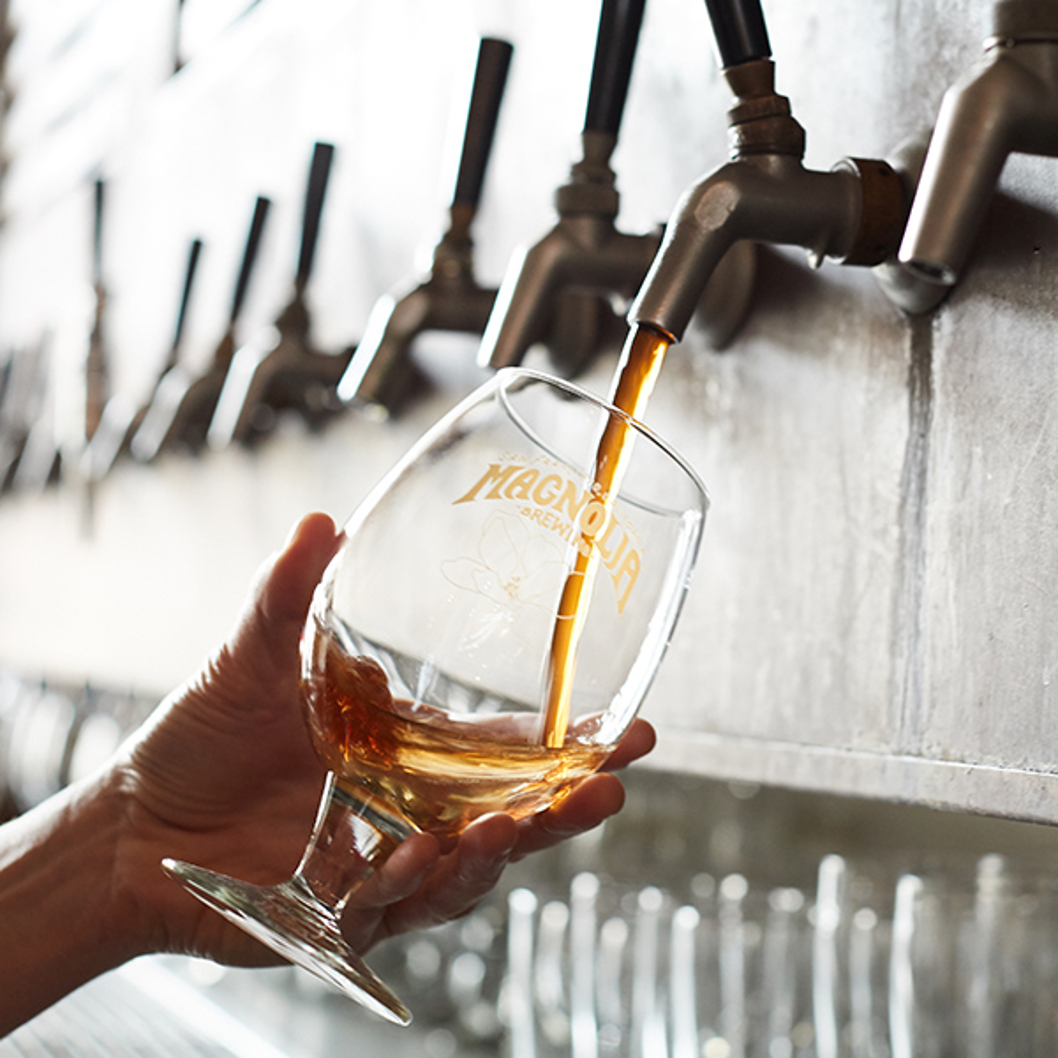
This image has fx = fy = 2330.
Input: How far off is the glass foot at (293, 931) from whoever took this picture?
Output: About 54.7 cm.
Input: what depth is the surface at (849, 542) at
Output: About 66.9 cm.
Input: is the surface at (857, 522) more distant from the lens than the surface at (498, 750)
Output: Yes.
Input: Check whether the distance from the camera to the surface at (212, 706) exceeds 100 cm.
Output: No.
Input: What's the as-the-crow-flies distance from the glass foot at (293, 931) to the surface at (849, 542)?
Output: About 21.1 cm.
